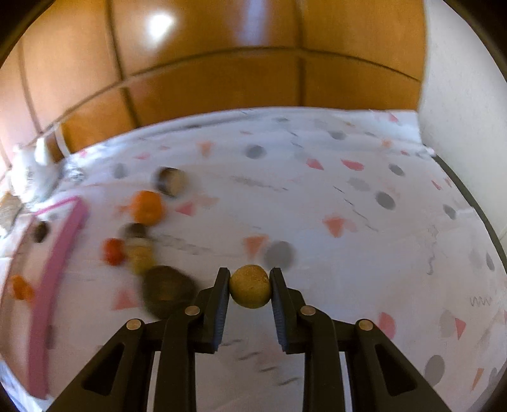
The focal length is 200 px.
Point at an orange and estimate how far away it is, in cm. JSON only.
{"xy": [146, 206], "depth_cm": 18.9}
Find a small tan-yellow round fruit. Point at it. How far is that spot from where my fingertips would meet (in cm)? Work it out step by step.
Where the fingertips would meet: pixel (250, 275), depth ≈ 12.9 cm
Small tan-yellow round fruit: pixel (249, 284), depth ≈ 10.6 cm
Ahead = object depth - fingertip depth = 10.6 - 12.9 = -2.3 cm
Right of the fingertips ≈ -0.1 cm
Down from the fingertips ≈ -0.1 cm
Distance = √(ahead² + right² + down²) = √((-2.3)² + (-0.1)² + (-0.1)²) = 2.3 cm
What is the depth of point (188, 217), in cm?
21.3
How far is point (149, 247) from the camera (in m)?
0.17
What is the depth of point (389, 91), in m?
0.31
